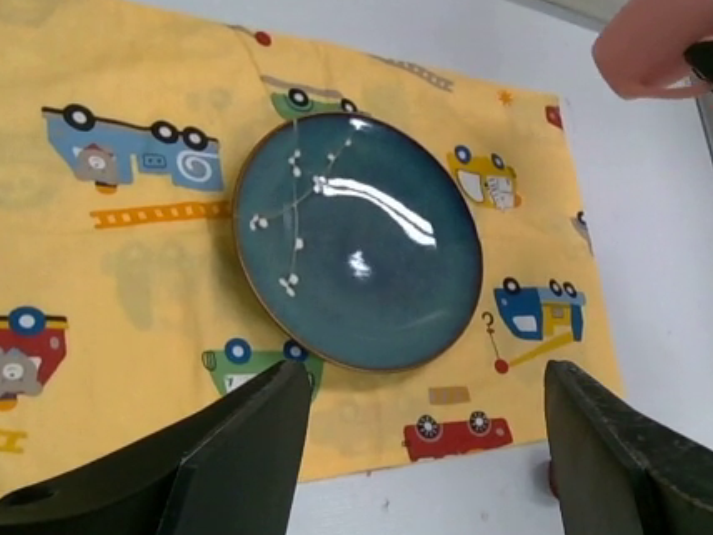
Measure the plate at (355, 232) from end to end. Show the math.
Actual size ≈ 21.0 cm
Endpoints: (281, 127), (434, 358)
Apparent size = sqrt((434 - 281)^2 + (358 - 127)^2) = 277 px
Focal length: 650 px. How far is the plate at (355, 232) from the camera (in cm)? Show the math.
Depth = focal length * actual size / apparent size = 650 * 21.0 / 277 = 49.3 cm
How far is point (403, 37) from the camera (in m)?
0.626
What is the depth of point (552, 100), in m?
0.722
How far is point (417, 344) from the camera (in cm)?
50.7
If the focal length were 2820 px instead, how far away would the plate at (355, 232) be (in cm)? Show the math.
Depth = focal length * actual size / apparent size = 2820 * 21.0 / 277 = 213.8 cm
